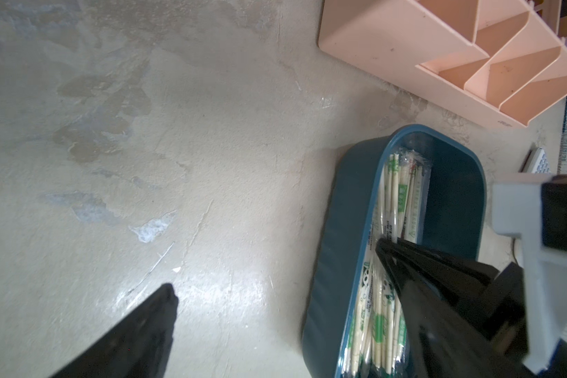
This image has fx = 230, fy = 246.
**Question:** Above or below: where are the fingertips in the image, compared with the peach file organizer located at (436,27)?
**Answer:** The fingertips appear below the peach file organizer located at (436,27) in the image.

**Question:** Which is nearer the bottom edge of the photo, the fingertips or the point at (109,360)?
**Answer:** The point at (109,360) is nearer the bottom of the photo than the fingertips.

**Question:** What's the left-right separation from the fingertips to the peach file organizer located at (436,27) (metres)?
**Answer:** 0.096 metres right.

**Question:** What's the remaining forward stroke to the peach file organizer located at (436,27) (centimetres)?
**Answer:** It's 11.5 centimetres.

